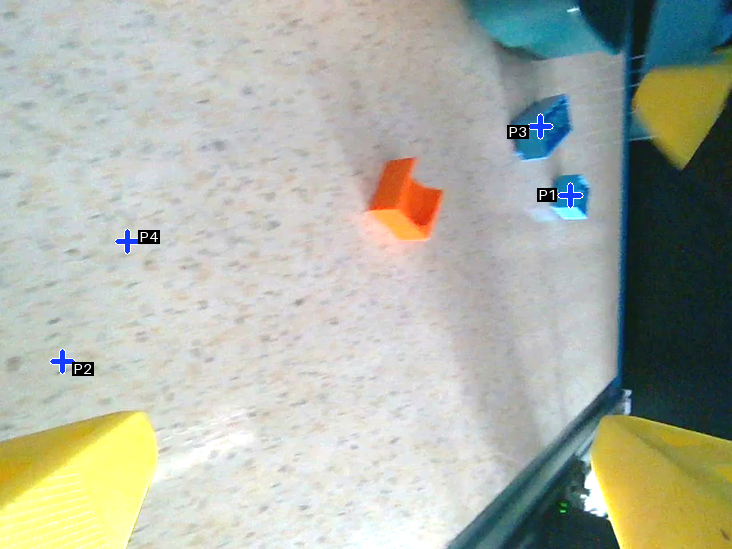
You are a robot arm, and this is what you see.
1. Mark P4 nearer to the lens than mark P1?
Yes.
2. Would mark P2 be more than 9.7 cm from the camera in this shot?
Yes.
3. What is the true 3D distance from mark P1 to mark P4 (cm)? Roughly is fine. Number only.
37
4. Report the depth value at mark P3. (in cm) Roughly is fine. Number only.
33
